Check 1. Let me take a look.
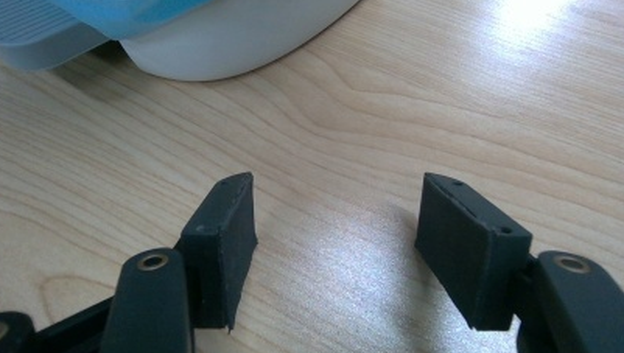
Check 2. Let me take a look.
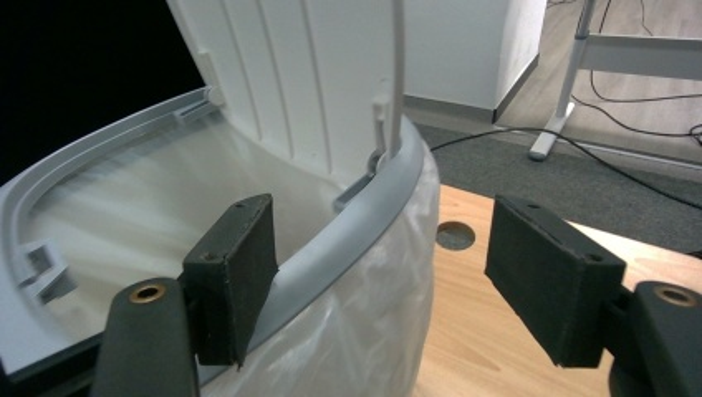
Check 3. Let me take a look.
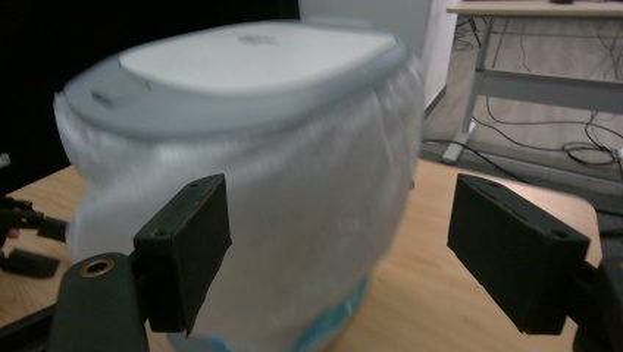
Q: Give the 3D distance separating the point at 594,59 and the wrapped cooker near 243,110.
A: 384.2 centimeters.
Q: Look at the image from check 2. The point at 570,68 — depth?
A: 155.7 centimeters.
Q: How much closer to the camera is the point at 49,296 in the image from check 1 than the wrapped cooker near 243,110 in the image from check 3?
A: 3.9 centimeters.
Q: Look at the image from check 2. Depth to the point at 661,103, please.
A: 172.8 centimeters.
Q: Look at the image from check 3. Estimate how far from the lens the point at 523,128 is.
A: 193.3 centimeters.
